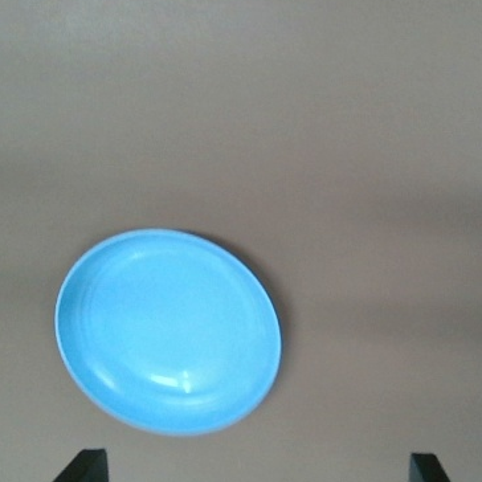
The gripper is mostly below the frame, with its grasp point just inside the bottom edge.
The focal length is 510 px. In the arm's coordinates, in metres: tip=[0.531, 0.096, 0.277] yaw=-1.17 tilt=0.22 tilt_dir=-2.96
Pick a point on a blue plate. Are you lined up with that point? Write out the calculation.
Blue plate: pixel (168, 337)
Going straight down, the gripper lands at: (297, 239)
Error right in the picture ≈ -0.117 m
Error up in the picture ≈ -0.092 m
Picture right, in the arm's axes = (cos(yaw), sin(yaw)) = (cos(-1.17), sin(-1.17)) = (0.390, -0.921)
Picture up, in the arm's axes = (-sin(yaw), cos(yaw)) = (0.921, 0.390)
Move = error right * picture right + error up * picture up = -0.117 * (0.390, -0.921) + (-0.092) * (0.921, 0.390) = (-0.130, 0.072) m
Target = tip + move = (0.531, 0.096) + (-0.130, 0.072) = (0.401, 0.168) m
Distance to move = sqrt((-0.130)^2 + 0.072^2) = 0.149 m
Lined up (within 0.02 m)? 0.149 >= 0.02, so no
